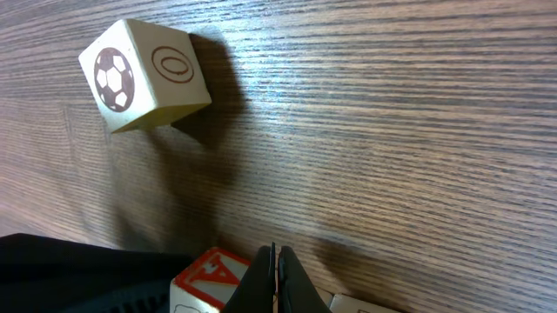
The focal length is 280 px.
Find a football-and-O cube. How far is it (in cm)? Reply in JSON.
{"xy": [144, 74], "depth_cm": 9.1}
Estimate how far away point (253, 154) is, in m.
0.115
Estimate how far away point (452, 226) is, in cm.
8.8
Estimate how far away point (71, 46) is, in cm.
15.0
